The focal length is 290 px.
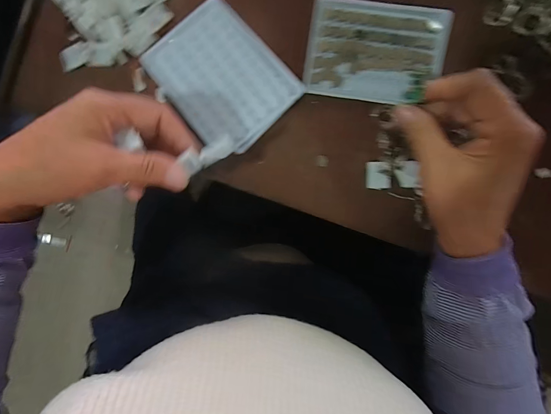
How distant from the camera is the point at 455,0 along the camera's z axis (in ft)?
1.07

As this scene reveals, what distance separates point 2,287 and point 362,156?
0.34 metres

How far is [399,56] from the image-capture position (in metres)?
0.31

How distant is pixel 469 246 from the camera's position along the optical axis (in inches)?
9.02

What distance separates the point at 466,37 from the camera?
332 mm

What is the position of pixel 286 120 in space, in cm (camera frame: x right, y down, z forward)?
(1.0, -9.0, 30.9)

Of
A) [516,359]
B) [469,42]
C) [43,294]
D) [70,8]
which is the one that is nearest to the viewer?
[516,359]

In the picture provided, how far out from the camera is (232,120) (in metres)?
0.30

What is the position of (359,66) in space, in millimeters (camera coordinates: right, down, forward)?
(85, -144, 314)

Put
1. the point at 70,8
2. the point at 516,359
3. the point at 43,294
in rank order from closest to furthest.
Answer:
the point at 516,359 < the point at 70,8 < the point at 43,294

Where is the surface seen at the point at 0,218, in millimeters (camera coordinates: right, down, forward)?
(-186, 8, 183)

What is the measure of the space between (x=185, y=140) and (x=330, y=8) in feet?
0.68

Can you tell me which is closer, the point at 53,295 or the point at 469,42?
the point at 469,42

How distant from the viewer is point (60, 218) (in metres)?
1.02

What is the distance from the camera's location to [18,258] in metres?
0.21

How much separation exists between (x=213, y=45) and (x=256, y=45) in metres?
0.04

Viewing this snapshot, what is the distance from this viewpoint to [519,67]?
32.1 cm

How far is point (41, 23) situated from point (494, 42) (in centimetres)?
48.9

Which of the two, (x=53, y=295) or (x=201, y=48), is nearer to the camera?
(x=201, y=48)

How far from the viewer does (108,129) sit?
19.8 cm

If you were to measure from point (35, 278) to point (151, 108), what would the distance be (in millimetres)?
1158

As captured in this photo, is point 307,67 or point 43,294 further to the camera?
point 43,294

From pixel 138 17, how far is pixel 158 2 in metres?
0.03
